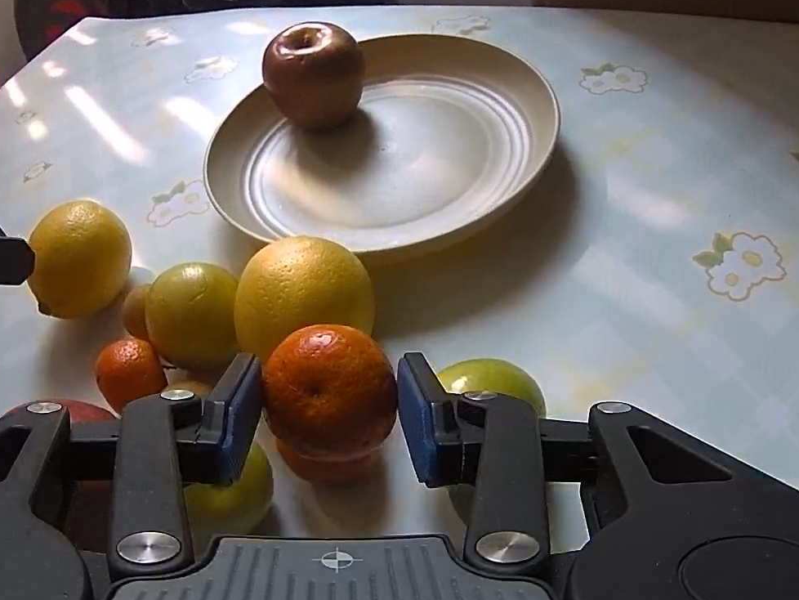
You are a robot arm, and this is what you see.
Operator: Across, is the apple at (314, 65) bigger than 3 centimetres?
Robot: yes
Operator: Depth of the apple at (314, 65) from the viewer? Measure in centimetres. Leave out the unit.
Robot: 33.9
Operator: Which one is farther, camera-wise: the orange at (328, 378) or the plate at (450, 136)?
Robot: plate
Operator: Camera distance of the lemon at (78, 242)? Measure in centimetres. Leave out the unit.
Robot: 29.0
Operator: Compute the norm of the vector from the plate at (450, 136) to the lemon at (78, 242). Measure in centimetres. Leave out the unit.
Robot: 21.0
